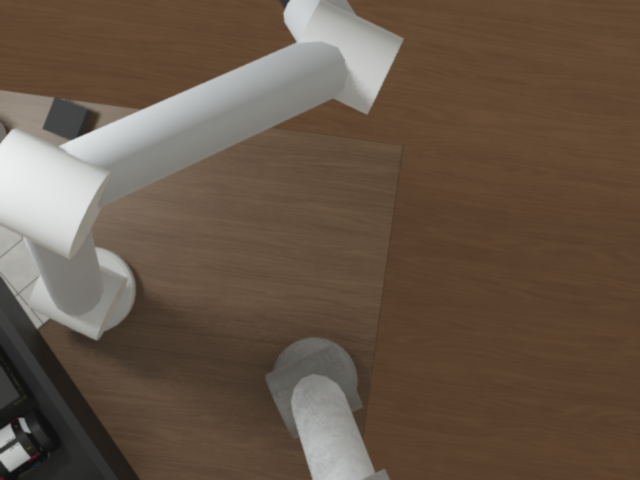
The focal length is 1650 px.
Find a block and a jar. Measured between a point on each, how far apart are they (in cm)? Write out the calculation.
Block: at (66, 119), depth ≈ 196.5 cm
Jar: at (26, 444), depth ≈ 194.0 cm
Difference in the image plane ≈ 38.7 cm
Depth difference = 196.5 − 194.0 = 2.5 cm
Total distance = √(difference in the image plane² + depth difference²) = √(38.7² + 2.5²) = 38.8 cm
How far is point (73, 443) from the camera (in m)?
2.00
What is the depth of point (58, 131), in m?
1.97
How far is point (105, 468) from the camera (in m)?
1.89
